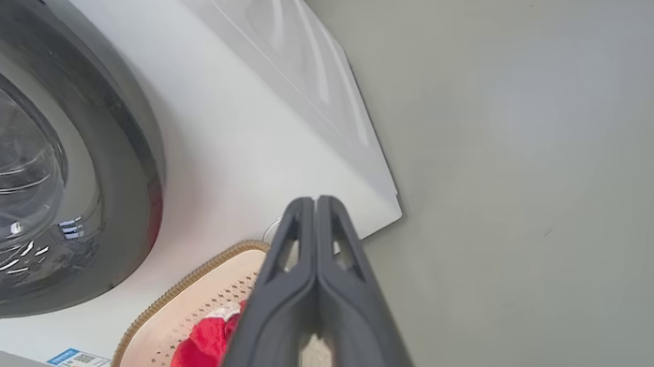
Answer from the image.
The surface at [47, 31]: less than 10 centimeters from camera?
No.

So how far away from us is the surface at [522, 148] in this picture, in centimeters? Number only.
51.3

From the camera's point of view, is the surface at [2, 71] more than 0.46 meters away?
No.

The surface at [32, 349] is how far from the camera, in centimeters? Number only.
63.9

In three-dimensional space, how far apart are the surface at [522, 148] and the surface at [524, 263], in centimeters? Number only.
13.3

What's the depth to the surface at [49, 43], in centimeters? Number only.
28.9

